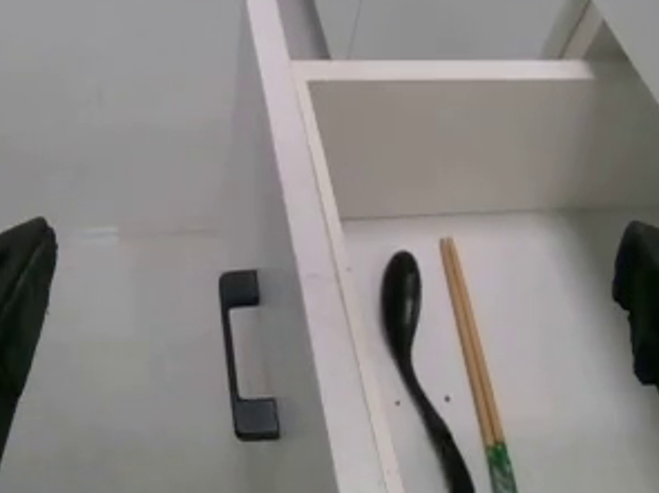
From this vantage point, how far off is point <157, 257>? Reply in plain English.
The distance between the lens and point <157, 257> is 0.923 metres.
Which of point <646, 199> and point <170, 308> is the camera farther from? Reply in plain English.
Between point <646, 199> and point <170, 308>, the greater distance from the camera belongs to point <170, 308>.
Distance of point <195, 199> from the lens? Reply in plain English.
The camera is separated from point <195, 199> by 0.980 metres.
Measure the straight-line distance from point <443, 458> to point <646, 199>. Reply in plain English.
Going straight from point <443, 458> to point <646, 199> covers 0.273 metres.
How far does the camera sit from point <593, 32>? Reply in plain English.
The scene depth at point <593, 32> is 0.469 metres.
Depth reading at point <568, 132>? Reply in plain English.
Point <568, 132> is at a depth of 0.504 metres.
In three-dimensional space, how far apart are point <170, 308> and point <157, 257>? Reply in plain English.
Straight-line distance, point <170, 308> to point <157, 257>: 0.079 metres.
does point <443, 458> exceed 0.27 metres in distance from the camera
yes
